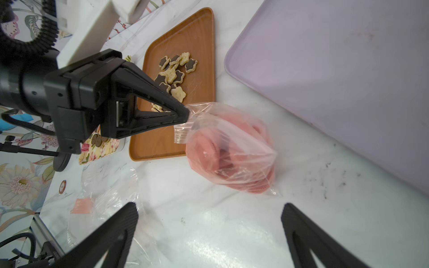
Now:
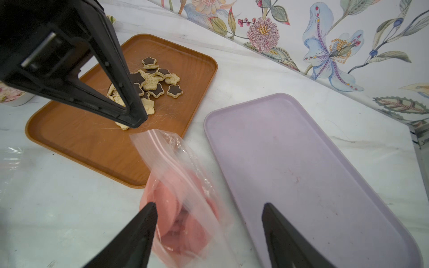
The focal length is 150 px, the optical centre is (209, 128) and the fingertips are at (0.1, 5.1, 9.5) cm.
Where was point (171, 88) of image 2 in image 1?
[187, 65]
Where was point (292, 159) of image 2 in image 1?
[349, 19]
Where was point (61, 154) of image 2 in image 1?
[153, 159]
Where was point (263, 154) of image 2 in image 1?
[304, 46]
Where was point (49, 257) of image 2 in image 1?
[179, 216]
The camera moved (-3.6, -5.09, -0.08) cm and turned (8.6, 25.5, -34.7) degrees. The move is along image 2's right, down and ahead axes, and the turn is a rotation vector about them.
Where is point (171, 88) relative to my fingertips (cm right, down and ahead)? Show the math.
Match in image 1: (187, 65)
Lens distortion: small
Without the rotation = (187, 65) rotated by (-8.6, -25.5, 34.7) degrees = (156, 62)
Disparity in y = 62 − 88 = -26 px
Pixels from centre = 62 − 128 = -66 px
Depth = (focal length × move down − pixels from centre × move ahead) ÷ disparity = (150 × (-5.09) − (-66) × (-0.08)) ÷ (-26) = (-763.5 − 5.28) ÷ (-26) = -768.78 ÷ (-26) = 29.6 cm
Right of the camera ≈ -7.4 cm
Down from the camera ≈ -7.4 cm
From the fingertips = (right, down, depth) − fingertips = (-7.4, -7.4, 29.6) − (0.1, 5.1, 9.5) = (-7.5, -12.5, 20.1) cm
Is that point where the fingertips would close? no
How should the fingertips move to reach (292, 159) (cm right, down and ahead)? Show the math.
Match in image 1: (349, 19)
Lens distortion: small, but non-square pixels can throw off triangulation
Depth ≈ 26.6 cm
Right of the camera ≈ 14.8 cm
Down from the camera ≈ 5.1 cm
From the fingertips = (right, down, depth) − fingertips = (14.8, 5.1, 26.6) − (0.1, 5.1, 9.5) = (14.7, 0.0, 17.1) cm
Is that point where the fingertips would close? no
